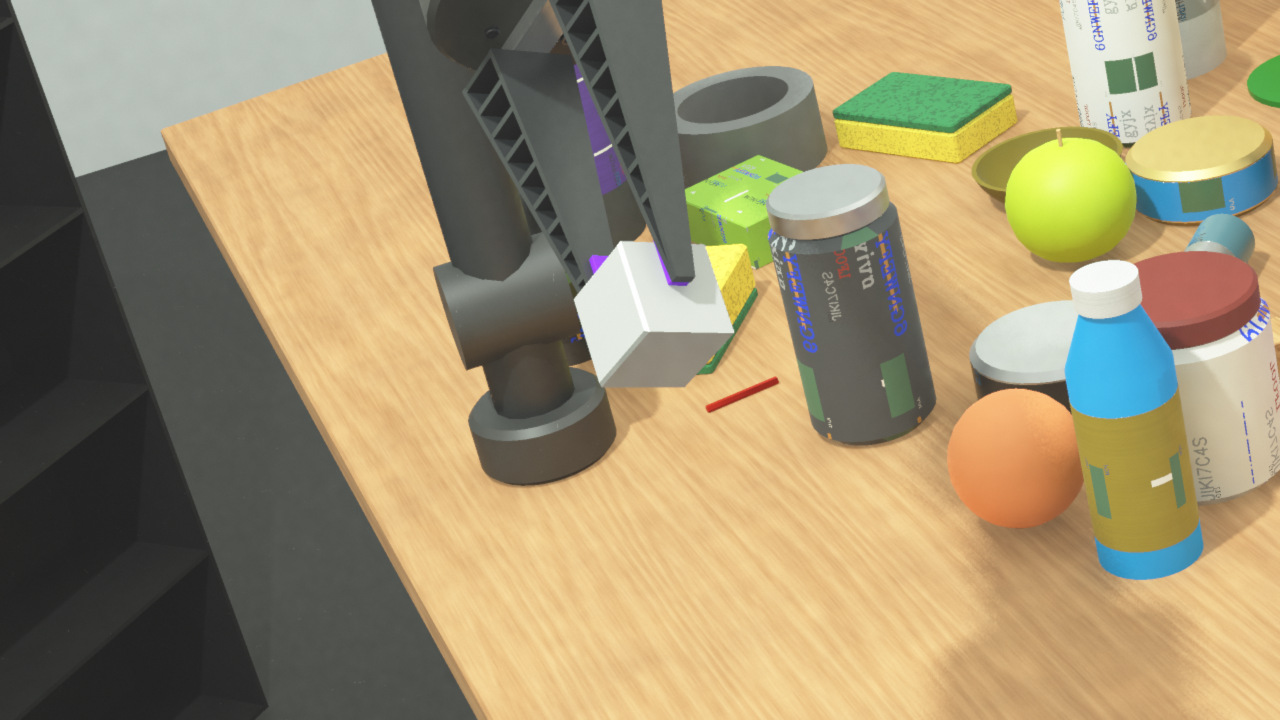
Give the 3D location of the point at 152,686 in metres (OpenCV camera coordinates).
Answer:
(-0.562, 0.376, 2.904)

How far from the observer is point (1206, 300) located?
116.2cm

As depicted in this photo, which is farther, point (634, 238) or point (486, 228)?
point (634, 238)

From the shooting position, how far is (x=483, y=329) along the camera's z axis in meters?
1.329

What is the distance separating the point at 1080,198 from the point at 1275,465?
26.5 centimetres

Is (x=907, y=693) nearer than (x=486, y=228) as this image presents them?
Yes

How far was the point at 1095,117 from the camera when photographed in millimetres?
1574

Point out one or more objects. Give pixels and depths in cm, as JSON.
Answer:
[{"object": "sponge", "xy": [925, 117], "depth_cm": 162.5}]

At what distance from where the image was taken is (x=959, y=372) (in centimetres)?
137.0

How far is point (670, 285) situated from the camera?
0.773 m

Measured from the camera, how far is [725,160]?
164.1 cm

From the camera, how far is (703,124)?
165.1cm

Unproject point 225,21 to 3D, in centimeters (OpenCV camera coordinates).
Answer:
(-74.4, -60.8, 452.6)

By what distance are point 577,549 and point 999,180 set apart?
1.368 ft

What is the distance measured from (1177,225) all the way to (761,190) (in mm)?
263

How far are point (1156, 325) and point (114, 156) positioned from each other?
11.937ft

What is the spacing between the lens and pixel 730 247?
1.499 meters

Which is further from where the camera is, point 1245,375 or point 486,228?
point 486,228
